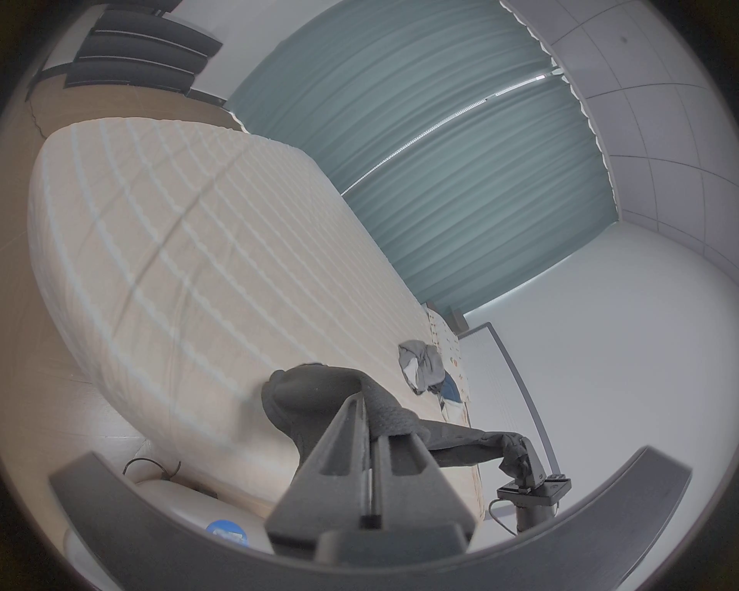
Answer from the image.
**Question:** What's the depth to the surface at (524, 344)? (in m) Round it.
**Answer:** 1.27

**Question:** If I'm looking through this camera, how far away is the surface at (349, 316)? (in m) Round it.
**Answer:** 0.63

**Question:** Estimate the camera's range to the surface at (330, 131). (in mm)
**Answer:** 1358

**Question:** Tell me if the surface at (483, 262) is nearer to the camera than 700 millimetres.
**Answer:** no

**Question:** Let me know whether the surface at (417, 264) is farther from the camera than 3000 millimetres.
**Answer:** no

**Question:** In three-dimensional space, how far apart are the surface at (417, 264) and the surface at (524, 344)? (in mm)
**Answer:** 1142

